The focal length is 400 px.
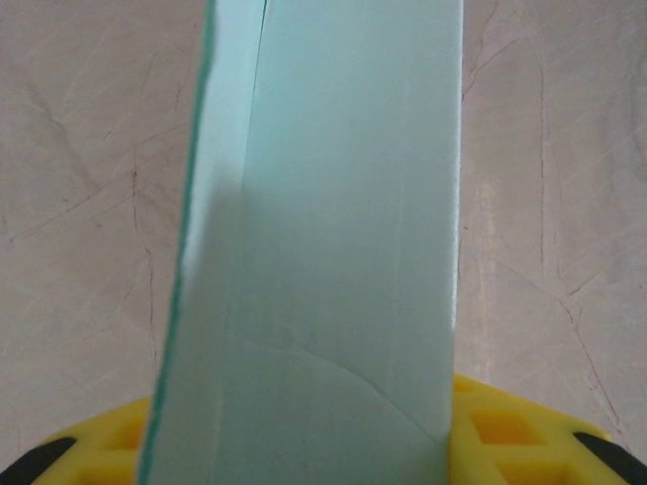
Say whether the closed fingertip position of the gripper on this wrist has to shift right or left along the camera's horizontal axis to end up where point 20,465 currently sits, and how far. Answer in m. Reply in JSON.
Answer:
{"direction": "left", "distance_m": 0.043}

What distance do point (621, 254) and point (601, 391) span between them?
62mm

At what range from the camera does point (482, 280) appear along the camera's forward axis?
6.85 inches

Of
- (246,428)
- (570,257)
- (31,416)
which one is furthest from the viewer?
(570,257)

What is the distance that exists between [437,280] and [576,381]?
14.6 centimetres

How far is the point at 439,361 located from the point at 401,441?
0.014 metres

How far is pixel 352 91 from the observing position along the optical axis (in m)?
0.071

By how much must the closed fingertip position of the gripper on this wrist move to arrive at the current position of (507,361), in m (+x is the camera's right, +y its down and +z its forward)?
(0.080, 0.015, 0.075)

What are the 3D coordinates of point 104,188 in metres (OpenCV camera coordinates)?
(-0.094, -0.025, 0.175)

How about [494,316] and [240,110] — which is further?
[494,316]

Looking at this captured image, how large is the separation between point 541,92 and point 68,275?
234mm

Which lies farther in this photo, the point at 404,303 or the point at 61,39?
the point at 61,39

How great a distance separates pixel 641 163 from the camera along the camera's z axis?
0.188 metres

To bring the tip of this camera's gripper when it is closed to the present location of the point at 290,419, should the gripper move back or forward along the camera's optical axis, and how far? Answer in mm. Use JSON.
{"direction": "back", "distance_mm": 31}

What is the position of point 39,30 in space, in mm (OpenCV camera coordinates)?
(-133, -102, 188)

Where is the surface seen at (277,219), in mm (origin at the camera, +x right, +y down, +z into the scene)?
(-7, -4, 67)

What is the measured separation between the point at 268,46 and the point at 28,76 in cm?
17.3

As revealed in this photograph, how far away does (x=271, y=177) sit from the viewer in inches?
2.69

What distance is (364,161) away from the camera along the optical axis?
69 mm

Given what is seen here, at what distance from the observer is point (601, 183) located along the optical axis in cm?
18.5

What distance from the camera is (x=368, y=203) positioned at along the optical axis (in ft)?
0.222

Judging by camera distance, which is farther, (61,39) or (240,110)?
(61,39)

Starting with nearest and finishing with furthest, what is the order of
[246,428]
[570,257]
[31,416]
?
[246,428]
[31,416]
[570,257]

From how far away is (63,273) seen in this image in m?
0.167

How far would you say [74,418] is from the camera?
0.156 metres

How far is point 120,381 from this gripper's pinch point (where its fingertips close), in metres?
0.107

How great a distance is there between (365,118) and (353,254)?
0.024m
